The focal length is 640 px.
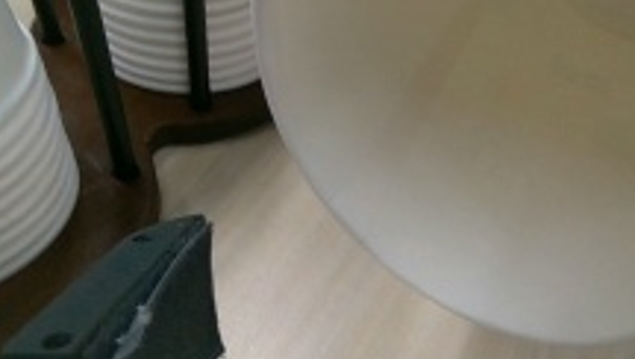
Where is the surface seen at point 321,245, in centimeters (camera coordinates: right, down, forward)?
(0.2, 2.1, 20.4)

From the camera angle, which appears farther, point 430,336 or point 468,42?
point 430,336

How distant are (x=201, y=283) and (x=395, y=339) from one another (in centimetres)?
10.1

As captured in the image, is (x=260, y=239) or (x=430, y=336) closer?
(x=430, y=336)

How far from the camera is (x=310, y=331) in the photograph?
0.184 m

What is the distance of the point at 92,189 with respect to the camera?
0.200m

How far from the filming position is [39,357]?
66 mm

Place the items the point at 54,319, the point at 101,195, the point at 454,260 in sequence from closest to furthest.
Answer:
the point at 54,319 < the point at 454,260 < the point at 101,195

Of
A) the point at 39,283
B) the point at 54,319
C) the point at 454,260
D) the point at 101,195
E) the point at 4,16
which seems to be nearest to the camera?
the point at 54,319

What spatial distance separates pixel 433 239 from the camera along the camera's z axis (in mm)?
123

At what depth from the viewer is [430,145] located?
12.4 cm

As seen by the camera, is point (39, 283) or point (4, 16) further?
point (39, 283)

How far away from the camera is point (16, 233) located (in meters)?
0.172

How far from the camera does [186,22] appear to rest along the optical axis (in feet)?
0.663

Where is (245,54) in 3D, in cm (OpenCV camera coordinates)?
(-2.4, -4.3, 22.8)

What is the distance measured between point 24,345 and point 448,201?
7.9cm

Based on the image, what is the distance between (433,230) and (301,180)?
10.4 cm

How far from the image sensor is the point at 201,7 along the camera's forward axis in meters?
0.200

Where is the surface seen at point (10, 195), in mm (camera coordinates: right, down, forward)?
(-74, 4, 166)

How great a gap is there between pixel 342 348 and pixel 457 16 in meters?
0.101

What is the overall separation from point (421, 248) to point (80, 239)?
0.354 ft

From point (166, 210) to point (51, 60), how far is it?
0.077 m

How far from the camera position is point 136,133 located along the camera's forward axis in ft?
0.713
